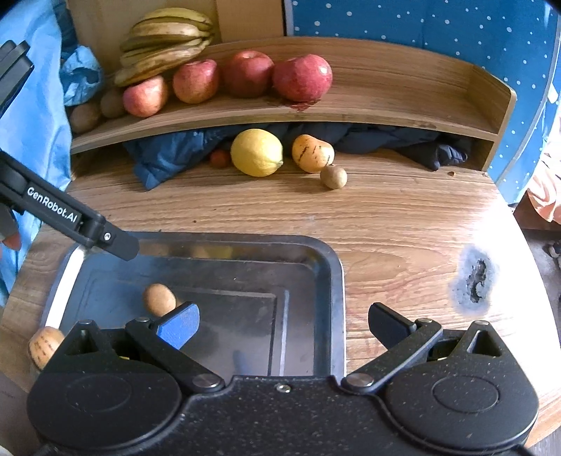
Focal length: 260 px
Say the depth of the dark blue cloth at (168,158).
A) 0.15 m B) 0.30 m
B)
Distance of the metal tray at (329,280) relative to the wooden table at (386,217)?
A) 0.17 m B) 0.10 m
B)
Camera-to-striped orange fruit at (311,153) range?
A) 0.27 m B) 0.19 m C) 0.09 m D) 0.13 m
A)
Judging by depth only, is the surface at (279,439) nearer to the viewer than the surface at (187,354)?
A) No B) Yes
B)
